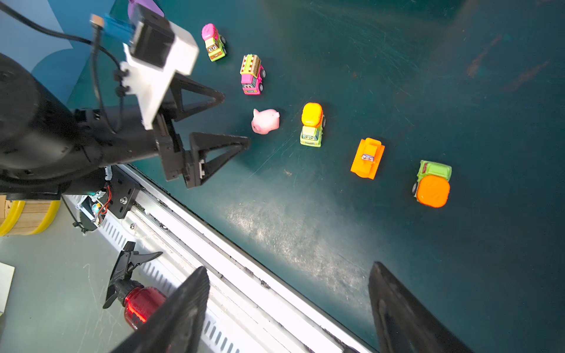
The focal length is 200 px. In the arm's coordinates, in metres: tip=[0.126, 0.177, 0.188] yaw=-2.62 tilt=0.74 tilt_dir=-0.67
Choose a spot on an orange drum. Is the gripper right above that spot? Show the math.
Orange drum: at (433, 183)
Going straight down, the gripper lands at: (325, 230)
Gap right in the image ≈ 0.115 m
Gap up in the image ≈ 0.049 m
Image right, in the arm's axes = (cos(yaw), sin(yaw)) = (cos(-2.62), sin(-2.62)) = (-0.867, -0.498)
Image up, in the arm's axes = (-sin(yaw), cos(yaw)) = (0.498, -0.867)
Move = gap right · image right + gap up · image up = 0.115 · (-0.867, -0.498) + 0.049 · (0.498, -0.867) = (-0.075, -0.100) m
Target = tip + move = (0.126, 0.177) + (-0.075, -0.100) = (0.051, 0.077) m
Length of the move = √((-0.075)² + (-0.100)²) = 0.125 m
Lined up (within 0.02 m)? 0.125 ≥ 0.02, so no
